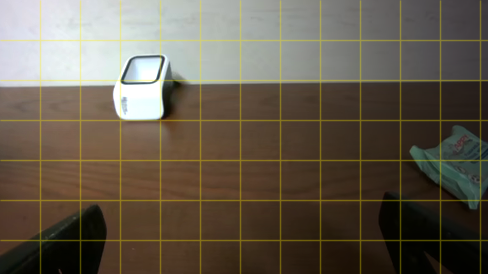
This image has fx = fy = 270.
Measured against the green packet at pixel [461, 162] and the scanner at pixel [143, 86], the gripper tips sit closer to the green packet.
